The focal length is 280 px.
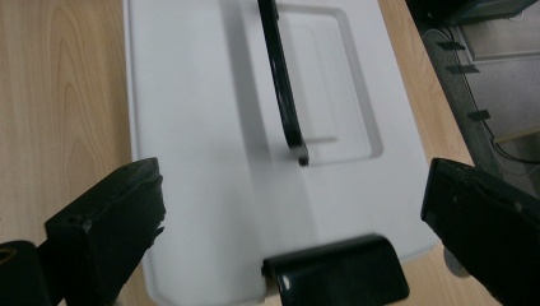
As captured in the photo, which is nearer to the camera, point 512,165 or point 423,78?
point 423,78

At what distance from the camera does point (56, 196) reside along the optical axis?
24.2 cm

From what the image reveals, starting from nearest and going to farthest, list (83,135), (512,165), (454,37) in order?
(83,135) < (512,165) < (454,37)

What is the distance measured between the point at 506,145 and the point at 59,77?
1661 mm

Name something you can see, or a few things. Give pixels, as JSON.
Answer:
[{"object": "black latch", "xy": [338, 269]}]

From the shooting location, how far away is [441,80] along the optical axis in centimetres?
129.4

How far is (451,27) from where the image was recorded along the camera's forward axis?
1405mm

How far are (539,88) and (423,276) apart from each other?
1.78 meters

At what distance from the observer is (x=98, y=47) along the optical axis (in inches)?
11.27

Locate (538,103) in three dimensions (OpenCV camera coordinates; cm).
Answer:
(140.7, -25.5, 144.3)

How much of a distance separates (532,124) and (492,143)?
33.3 centimetres

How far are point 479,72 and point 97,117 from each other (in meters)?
1.70

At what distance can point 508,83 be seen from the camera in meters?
1.42

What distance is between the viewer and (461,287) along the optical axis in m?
0.33

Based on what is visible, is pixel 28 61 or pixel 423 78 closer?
pixel 28 61

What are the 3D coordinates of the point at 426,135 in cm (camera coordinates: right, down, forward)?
(21.2, -2.3, 37.4)

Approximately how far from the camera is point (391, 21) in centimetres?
41.4

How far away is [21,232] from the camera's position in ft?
0.75
